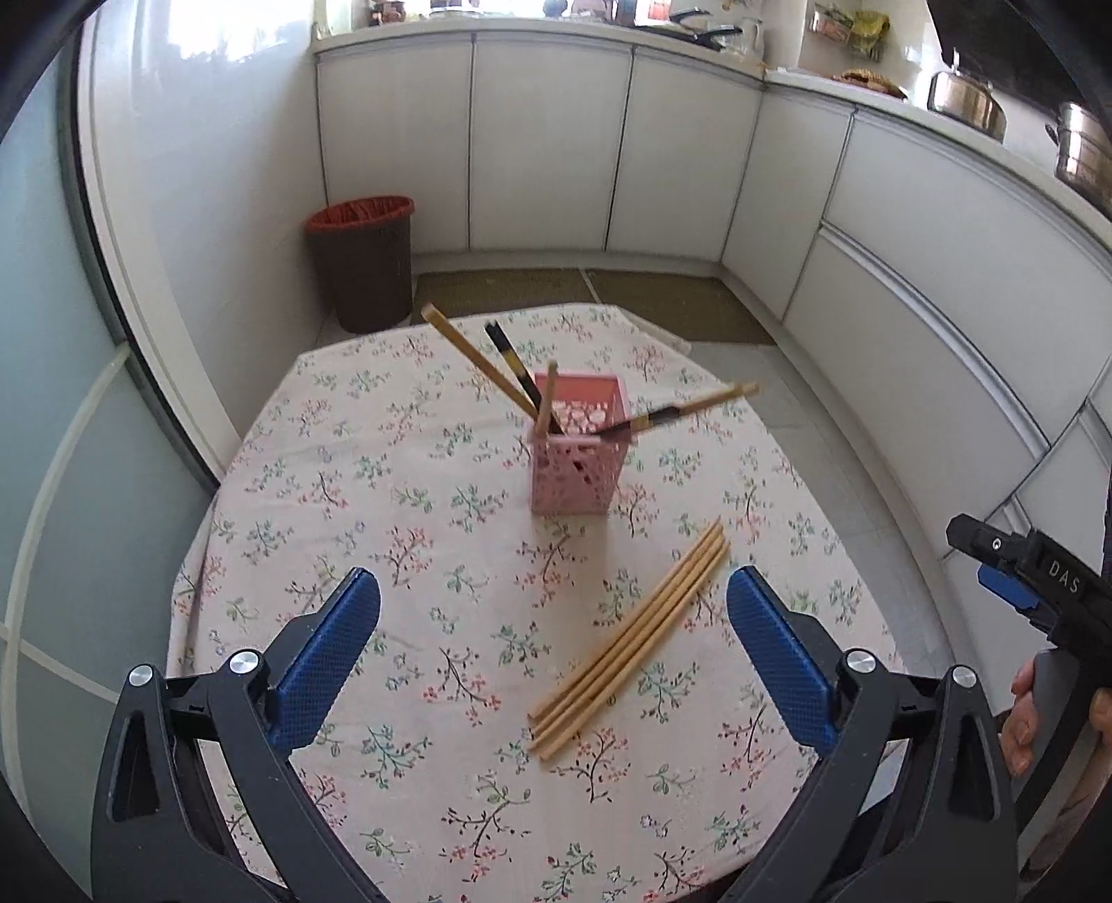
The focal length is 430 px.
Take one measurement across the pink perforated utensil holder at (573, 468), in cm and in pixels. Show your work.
Physical size ≈ 11.7 cm
Opposite edges: (578, 373), (581, 513)
Size in the image = √((581 - 578)² + (513 - 373)²) = 140 px
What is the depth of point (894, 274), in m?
0.595
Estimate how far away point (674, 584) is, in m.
0.323
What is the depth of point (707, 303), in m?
1.188
